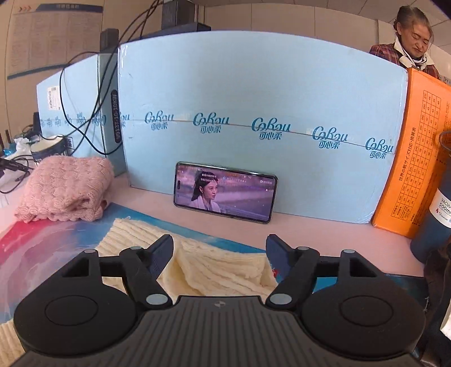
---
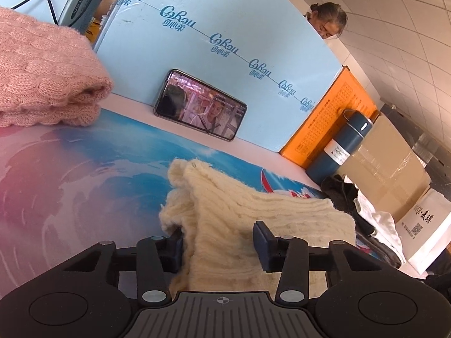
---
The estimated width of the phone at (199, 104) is 7.7 cm.
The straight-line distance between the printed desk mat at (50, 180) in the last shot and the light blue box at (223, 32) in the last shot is 30.9 cm.
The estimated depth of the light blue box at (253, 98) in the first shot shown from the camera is 26.9 cm.
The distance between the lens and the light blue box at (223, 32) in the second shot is 31.5 cm.
